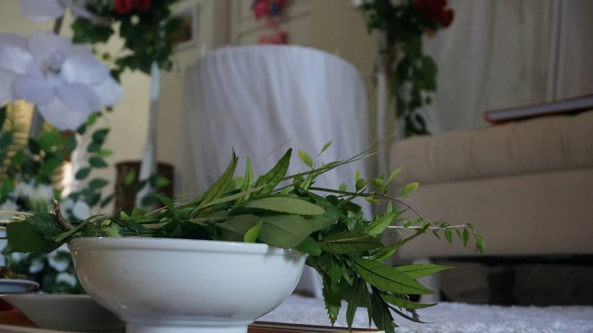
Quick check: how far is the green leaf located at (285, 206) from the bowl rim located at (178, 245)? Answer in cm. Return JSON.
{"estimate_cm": 9}
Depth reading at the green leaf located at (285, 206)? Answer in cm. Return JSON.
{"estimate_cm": 73}
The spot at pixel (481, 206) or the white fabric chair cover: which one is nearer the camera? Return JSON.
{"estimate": "spot at pixel (481, 206)"}
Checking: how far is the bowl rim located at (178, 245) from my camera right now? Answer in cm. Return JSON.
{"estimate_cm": 71}
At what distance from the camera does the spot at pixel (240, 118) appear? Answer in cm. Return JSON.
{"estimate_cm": 230}
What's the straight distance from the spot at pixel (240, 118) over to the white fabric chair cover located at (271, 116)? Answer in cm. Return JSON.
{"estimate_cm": 8}
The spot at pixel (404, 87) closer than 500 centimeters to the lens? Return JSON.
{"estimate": true}
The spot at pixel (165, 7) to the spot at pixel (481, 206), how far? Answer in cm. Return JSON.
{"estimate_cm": 92}
